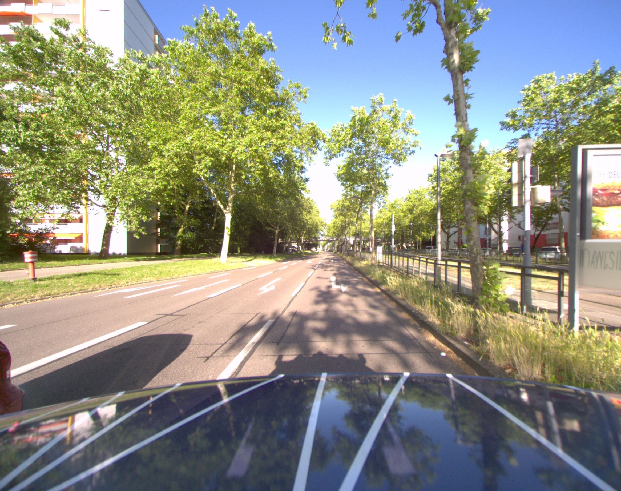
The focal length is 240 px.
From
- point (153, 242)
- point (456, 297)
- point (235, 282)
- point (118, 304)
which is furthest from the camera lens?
point (153, 242)

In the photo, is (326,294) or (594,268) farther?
(326,294)

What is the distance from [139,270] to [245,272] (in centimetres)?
643

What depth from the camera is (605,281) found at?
2914mm

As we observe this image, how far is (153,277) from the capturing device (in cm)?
1416

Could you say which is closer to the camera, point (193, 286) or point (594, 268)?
point (594, 268)

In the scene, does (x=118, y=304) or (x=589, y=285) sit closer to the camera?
(x=589, y=285)

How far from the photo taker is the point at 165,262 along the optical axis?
21.2 meters

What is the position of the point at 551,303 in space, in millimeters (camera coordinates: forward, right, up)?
(6113, 6486, -1552)

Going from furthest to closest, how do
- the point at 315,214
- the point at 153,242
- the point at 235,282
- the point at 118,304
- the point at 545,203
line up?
the point at 315,214 > the point at 153,242 > the point at 235,282 > the point at 118,304 > the point at 545,203

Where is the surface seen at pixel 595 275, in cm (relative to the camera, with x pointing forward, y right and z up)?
(294, 372, -39)

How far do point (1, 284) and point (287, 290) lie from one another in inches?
427

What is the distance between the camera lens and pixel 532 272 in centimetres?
512

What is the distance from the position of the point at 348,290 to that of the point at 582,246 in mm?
7082

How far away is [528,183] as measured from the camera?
519cm

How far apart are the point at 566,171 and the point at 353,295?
20.2 metres

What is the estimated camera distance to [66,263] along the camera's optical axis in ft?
58.8

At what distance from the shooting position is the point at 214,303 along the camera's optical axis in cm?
822

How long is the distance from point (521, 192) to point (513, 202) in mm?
265

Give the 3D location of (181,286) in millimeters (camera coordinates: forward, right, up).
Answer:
(12372, -6364, -2041)

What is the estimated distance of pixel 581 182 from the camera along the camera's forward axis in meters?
2.98

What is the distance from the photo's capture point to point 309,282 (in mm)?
12470

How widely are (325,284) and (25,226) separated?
62.3ft
